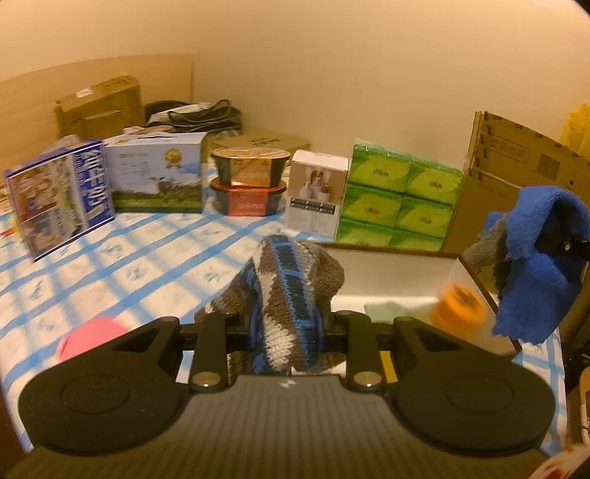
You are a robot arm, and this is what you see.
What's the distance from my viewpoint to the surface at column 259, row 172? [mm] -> 680 mm
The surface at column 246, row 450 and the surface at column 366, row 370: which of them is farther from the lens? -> The surface at column 366, row 370
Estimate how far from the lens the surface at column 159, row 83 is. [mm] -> 1298 mm
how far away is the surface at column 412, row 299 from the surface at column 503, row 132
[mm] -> 401 mm
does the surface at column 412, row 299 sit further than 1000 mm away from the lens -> No
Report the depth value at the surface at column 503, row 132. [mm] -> 402 mm
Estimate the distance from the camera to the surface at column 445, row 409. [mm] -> 43 mm
